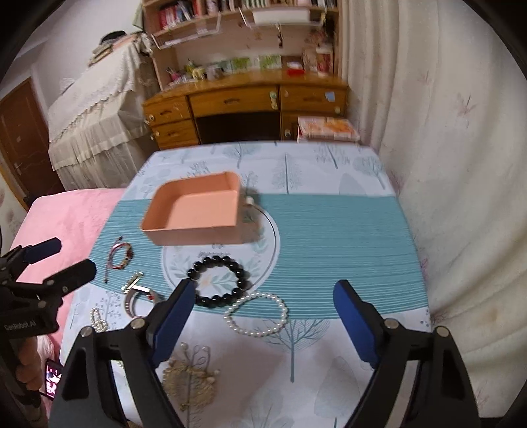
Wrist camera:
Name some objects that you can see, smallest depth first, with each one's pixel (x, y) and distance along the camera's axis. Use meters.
- white pearl bracelet: [234, 307], 0.253 m
- black bead bracelet: [194, 273], 0.285 m
- pink plastic tray: [205, 209], 0.371 m
- wooden desk: [174, 116], 0.975 m

